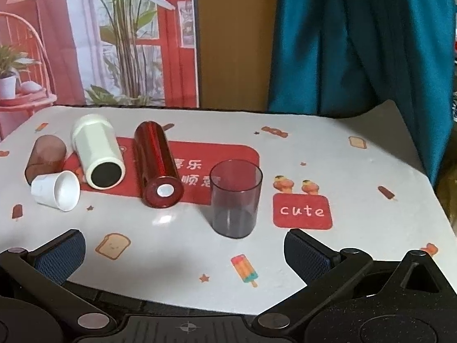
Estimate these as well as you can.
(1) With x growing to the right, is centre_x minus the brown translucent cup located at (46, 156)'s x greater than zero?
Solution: yes
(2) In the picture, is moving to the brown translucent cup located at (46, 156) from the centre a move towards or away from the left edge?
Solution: towards
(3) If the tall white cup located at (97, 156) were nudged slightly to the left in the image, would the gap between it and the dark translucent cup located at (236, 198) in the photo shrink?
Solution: no
